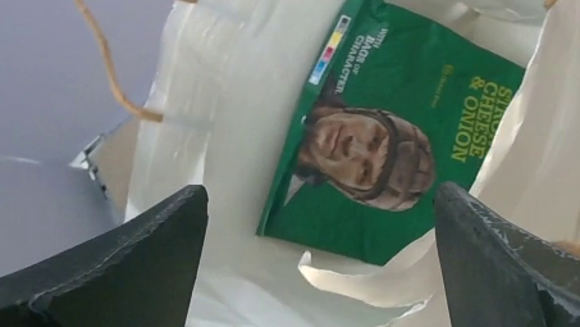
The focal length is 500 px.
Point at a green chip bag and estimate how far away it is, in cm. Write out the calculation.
Pixel: (405, 101)
Edges: (332, 252), (440, 26)
Size in the image = √((440 - 332)² + (252 - 26)²) = 250 px
Real size ≈ 19.1 cm
Depth = focal length · real size / size in the image = 500 · 19.1 / 250 = 38.2 cm
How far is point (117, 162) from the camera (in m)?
0.63
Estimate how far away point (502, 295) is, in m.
0.09
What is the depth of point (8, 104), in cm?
52.6
